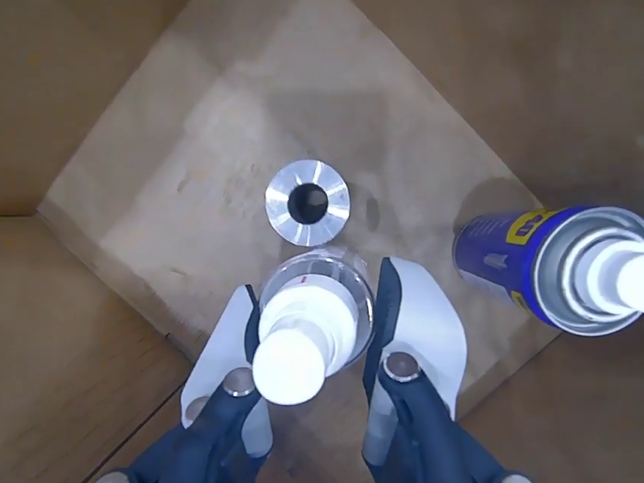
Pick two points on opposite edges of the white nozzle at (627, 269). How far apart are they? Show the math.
Real span ≈ 2.2 cm
Edges: (627, 239), (627, 313)
Span in the image = 313 − 239 = 74 px
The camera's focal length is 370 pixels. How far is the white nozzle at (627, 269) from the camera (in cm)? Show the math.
Depth = focal length × real span ÷ span in the image = 370 × 2.2 ÷ 74 = 11.0 cm
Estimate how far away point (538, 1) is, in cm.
9.5
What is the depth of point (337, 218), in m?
0.168
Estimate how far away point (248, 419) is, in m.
0.085
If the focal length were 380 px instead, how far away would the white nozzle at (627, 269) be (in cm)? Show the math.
Depth = focal length × real span ÷ span in the image = 380 × 2.2 ÷ 74 = 11.3 cm
